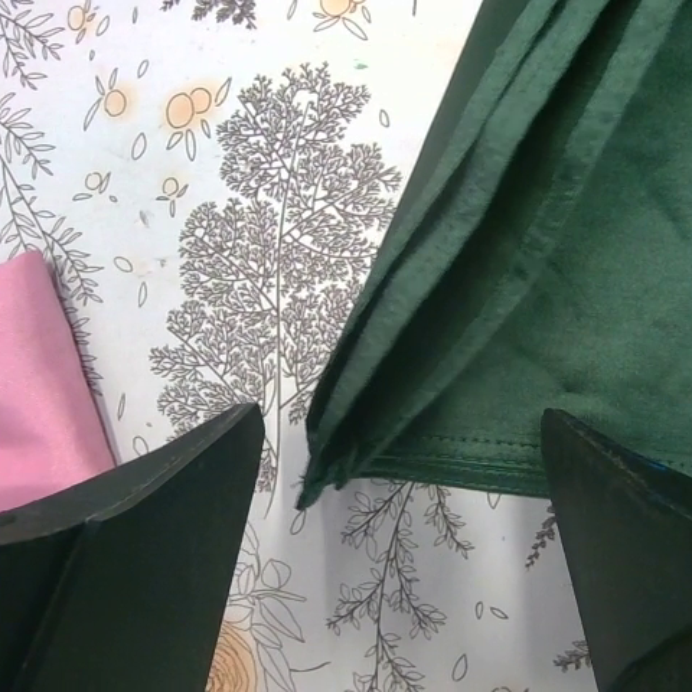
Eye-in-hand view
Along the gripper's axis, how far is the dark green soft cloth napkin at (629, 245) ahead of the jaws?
About 1.5 in.
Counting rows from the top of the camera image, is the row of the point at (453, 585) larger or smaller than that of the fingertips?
The row number is larger for the point at (453, 585).
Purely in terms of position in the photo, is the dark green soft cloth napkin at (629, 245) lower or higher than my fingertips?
The dark green soft cloth napkin at (629, 245) is higher in the photo.
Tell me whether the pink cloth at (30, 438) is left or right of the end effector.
The answer is left.
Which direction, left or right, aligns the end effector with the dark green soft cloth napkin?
My answer: right.
